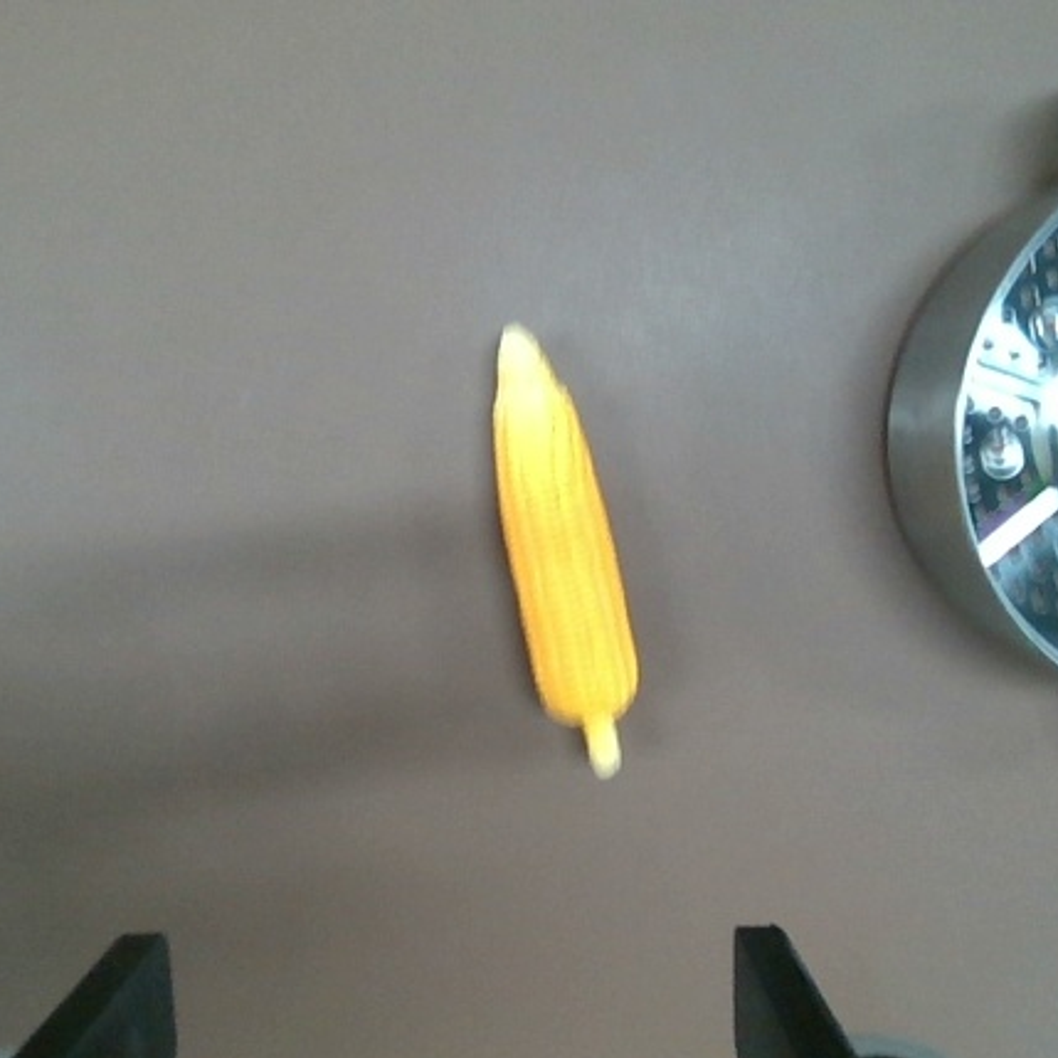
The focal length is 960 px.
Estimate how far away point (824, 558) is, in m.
0.462
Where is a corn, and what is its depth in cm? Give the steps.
Location: (548, 494)
Edge pixels: (516, 327), (606, 775)
Size in the image = √((606 - 516)² + (775 - 327)²) = 457 px
Physical size ≈ 21.6 cm
Depth = focal length × physical size / size in the image = 960 × 21.6 / 457 = 45.4 cm
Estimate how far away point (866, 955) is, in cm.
50.2
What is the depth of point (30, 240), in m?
0.437
